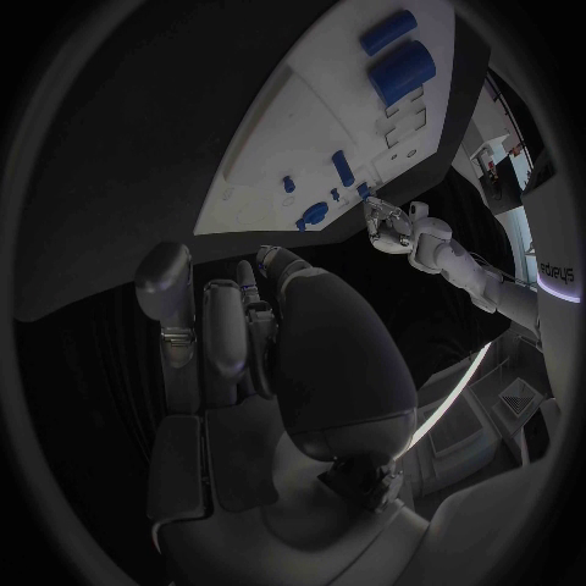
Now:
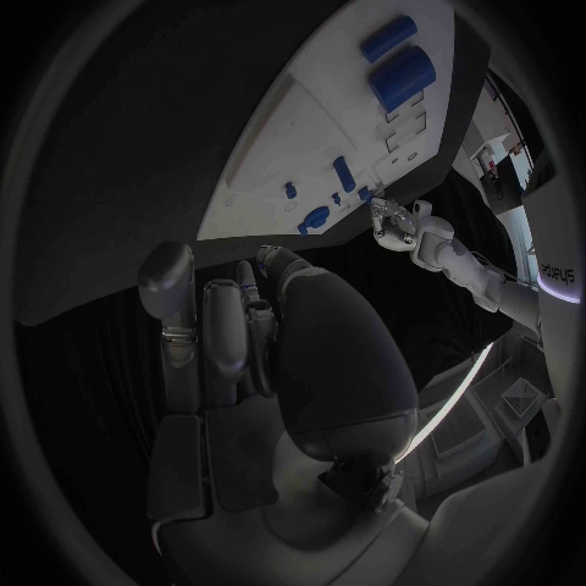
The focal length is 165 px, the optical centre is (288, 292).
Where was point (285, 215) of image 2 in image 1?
[283, 210]
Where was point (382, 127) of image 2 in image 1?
[382, 122]
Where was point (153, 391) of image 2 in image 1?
[150, 388]
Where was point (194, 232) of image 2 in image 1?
[191, 226]
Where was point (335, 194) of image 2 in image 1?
[333, 190]
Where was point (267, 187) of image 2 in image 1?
[265, 180]
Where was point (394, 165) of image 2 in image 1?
[394, 161]
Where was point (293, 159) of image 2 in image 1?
[291, 152]
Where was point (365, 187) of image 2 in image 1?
[364, 183]
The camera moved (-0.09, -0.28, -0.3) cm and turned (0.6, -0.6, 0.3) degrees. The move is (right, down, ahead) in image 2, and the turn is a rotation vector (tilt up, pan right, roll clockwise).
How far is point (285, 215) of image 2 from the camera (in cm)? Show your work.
Match in image 1: (283, 210)
Lens distortion: too large to triangulate
Estimated depth ≈ 29.8 cm
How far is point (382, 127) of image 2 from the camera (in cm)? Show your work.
Match in image 1: (382, 122)
Lens distortion: too large to triangulate
Estimated depth ≈ 14.8 cm
